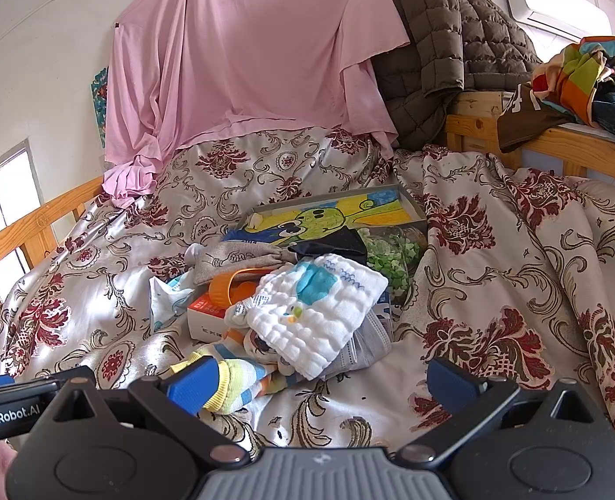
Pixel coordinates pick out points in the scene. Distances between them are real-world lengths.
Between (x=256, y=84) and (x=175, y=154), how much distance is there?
0.406 m

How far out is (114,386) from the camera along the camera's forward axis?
28.3 cm

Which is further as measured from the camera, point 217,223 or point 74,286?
point 217,223

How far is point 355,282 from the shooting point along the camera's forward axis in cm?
30.0

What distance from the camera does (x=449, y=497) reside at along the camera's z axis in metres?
0.038

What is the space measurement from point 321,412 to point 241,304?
0.431 ft

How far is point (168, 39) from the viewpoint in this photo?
1033 mm

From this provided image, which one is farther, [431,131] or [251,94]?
[251,94]

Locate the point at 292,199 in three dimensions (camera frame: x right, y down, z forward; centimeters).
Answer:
(-3.5, -11.6, 74.8)

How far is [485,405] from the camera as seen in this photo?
6.6 cm

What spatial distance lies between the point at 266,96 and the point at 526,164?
0.931 metres

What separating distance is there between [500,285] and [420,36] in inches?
30.57

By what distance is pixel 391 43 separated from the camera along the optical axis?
814mm

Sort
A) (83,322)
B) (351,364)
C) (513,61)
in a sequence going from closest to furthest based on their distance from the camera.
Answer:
1. (351,364)
2. (83,322)
3. (513,61)

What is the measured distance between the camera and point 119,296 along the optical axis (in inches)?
17.34

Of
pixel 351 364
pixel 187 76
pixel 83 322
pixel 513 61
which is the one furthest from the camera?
pixel 187 76

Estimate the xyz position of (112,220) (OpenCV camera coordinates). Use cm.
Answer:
(-49.6, -8.5, 71.9)

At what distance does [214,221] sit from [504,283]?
61.3cm

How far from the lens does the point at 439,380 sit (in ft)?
0.348

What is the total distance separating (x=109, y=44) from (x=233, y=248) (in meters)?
1.376

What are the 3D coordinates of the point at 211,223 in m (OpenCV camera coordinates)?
(-0.223, -0.063, 0.736)

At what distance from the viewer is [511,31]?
71.6cm

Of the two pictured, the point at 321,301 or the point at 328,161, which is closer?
the point at 321,301
